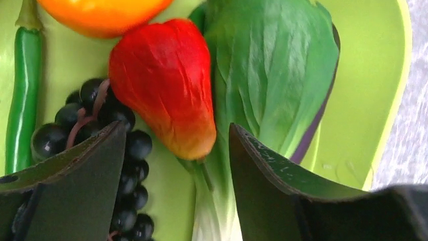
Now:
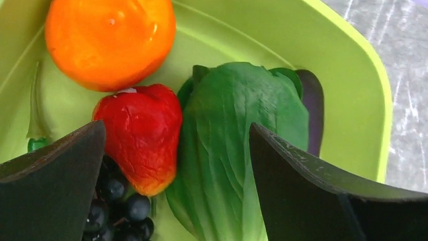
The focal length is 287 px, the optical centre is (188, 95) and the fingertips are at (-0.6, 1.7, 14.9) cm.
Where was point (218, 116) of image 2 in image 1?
[243, 46]
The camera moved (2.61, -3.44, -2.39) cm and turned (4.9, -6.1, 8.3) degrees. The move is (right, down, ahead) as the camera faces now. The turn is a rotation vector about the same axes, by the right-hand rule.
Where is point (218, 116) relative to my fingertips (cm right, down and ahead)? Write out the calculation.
Match in image 1: (243, 46)
Lens distortion: small
With the camera's turn undone = (243, 46) rotated by (-4.9, 6.1, -8.3) degrees = (268, 60)
Parallax in y = 60 - 116 = -56 px
Pixels from centre = 60 - 95 = -35 px
Depth = (focal length * move down - pixels from centre * move ahead) / parallax = (287 * (-3.44) - (-35) * (-2.39)) / (-56) = (-987.28 - 83.65) / (-56) = -1070.93 / (-56) = 19.1 cm
Right of the camera = (x - centre x) * depth / focal length = (218 - 188) * 19.1 / 287 = 2.0 cm
Down from the camera = (y - centre y) * depth / focal length = (116 - 95) * 19.1 / 287 = 1.4 cm
From the fingertips = (right, down, depth) - fingertips = (2.0, 1.4, 19.1) - (-0.6, 1.7, 14.9) = (2.6, -0.3, 4.2) cm
Between the fingers? no
